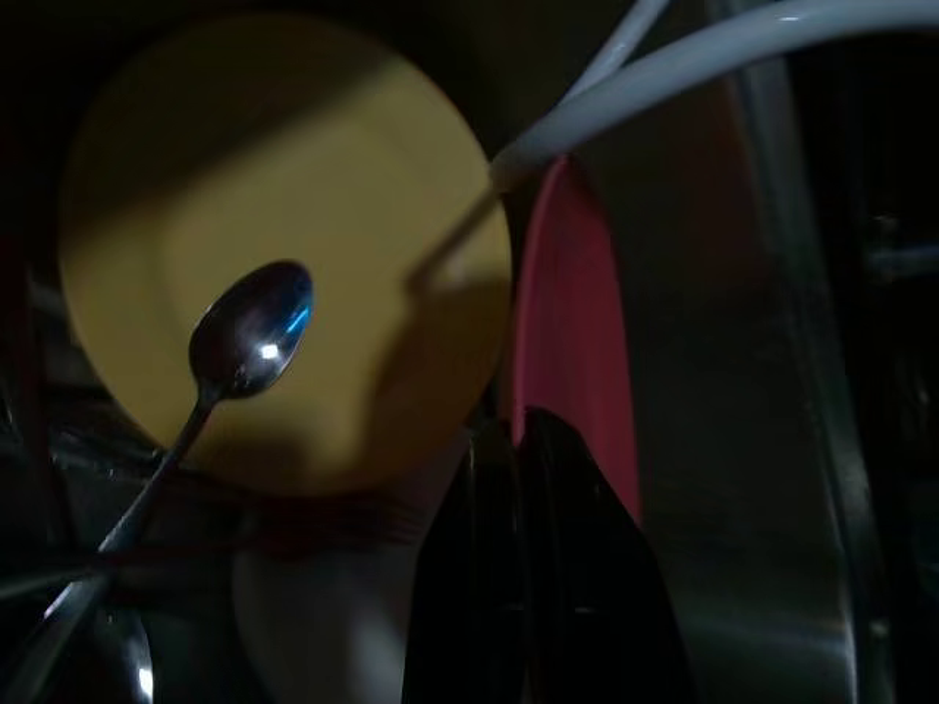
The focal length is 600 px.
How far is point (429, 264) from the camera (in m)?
0.25
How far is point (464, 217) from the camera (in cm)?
25.6
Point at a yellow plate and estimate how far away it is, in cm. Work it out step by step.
Location: (278, 233)
Opposite edges: (59, 254), (509, 254)
Span in pixels = 509 - 59 = 450 px
Physical span ≈ 16.8 cm
Distance = focal length · physical span / span in pixels = 600 · 16.8 / 450 = 22.4 cm
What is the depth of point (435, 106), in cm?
24.9
